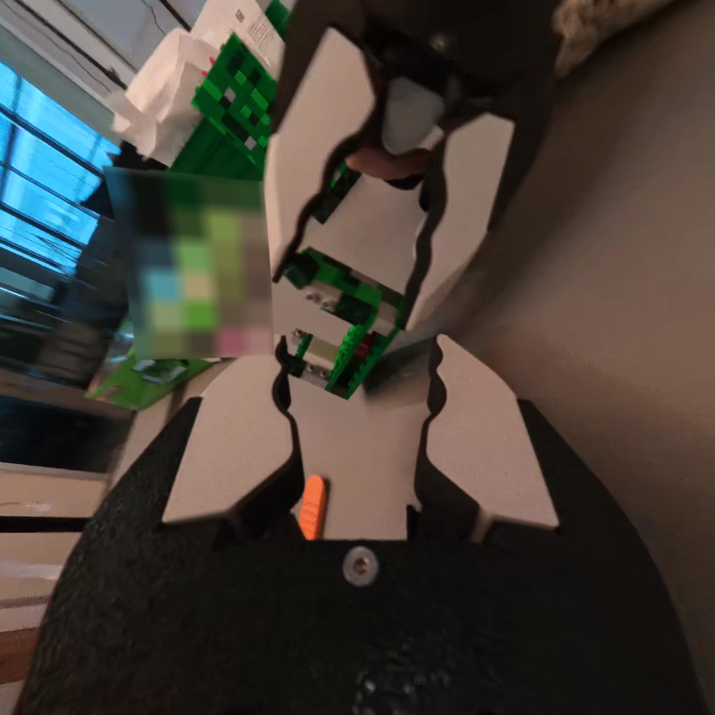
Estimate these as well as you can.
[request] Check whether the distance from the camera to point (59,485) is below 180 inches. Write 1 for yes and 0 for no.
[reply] 1
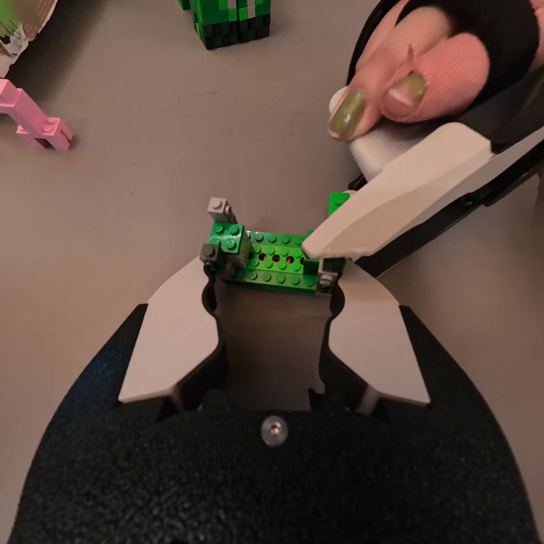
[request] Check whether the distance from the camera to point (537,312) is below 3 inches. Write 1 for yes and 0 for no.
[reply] 0
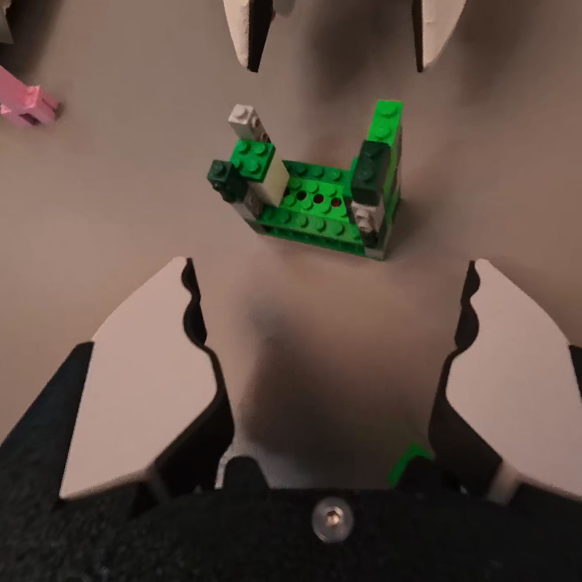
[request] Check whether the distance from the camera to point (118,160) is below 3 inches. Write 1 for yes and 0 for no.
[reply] 0
